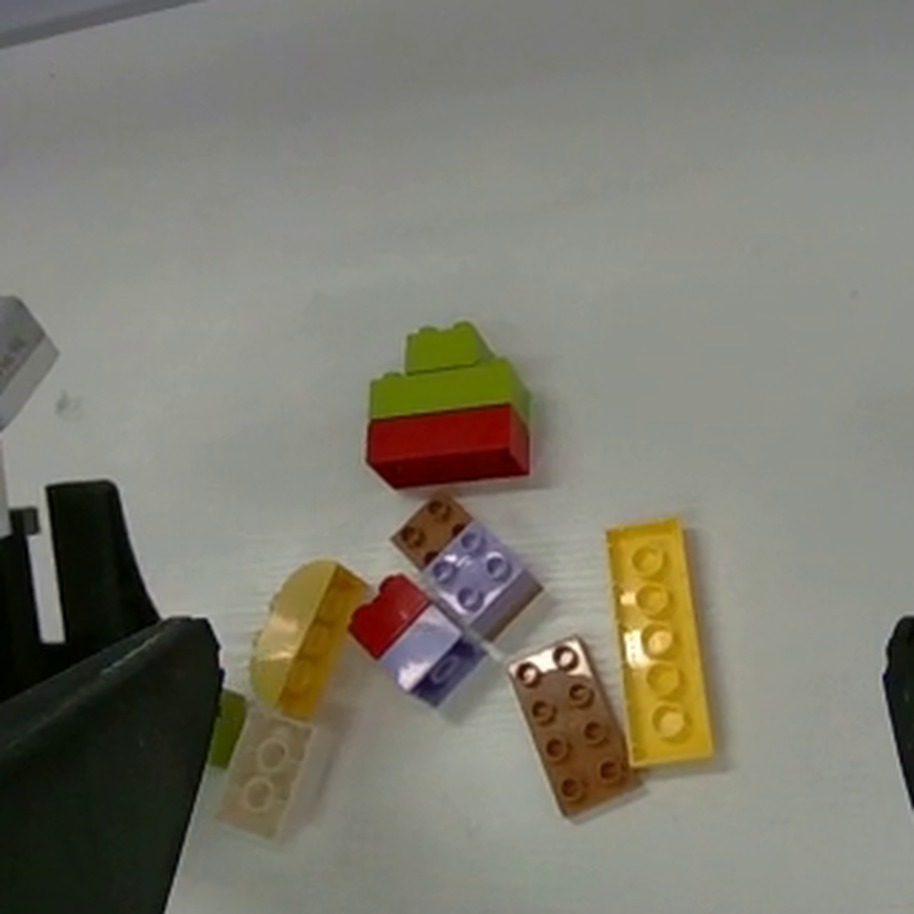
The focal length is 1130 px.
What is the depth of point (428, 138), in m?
0.567
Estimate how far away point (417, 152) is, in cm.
56.5
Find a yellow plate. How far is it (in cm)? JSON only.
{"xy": [662, 633], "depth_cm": 43.6}
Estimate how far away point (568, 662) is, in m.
0.436
